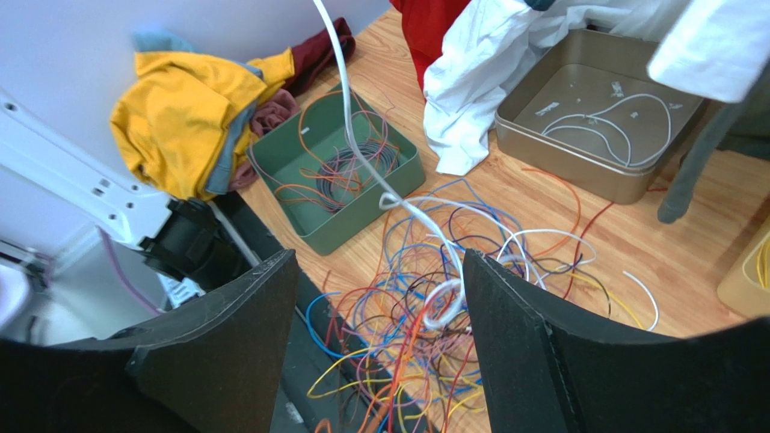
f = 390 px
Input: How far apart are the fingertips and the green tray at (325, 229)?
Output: Around 0.326 metres to the green tray at (325, 229).
